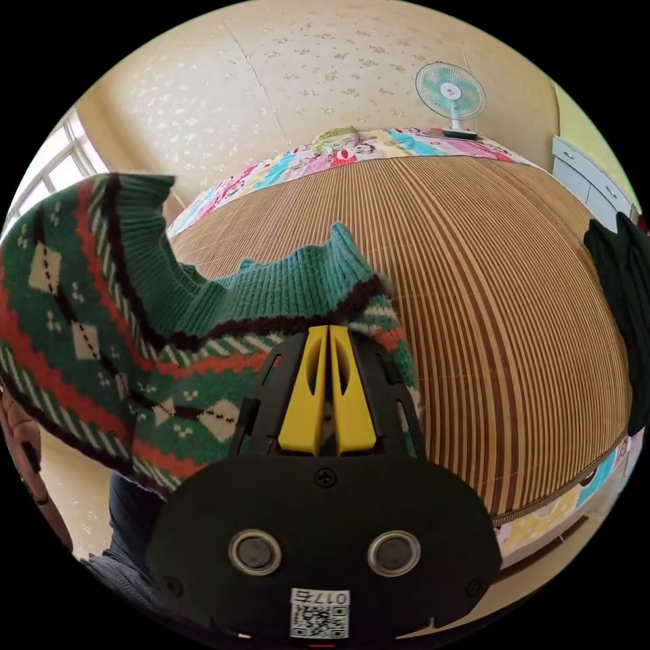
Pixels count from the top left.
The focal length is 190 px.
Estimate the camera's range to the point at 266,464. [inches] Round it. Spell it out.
two inches
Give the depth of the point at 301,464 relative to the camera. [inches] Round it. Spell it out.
two inches
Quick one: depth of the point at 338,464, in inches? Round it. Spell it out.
two inches
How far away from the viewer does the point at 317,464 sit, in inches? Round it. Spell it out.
two inches
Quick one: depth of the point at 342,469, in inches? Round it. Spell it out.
two inches
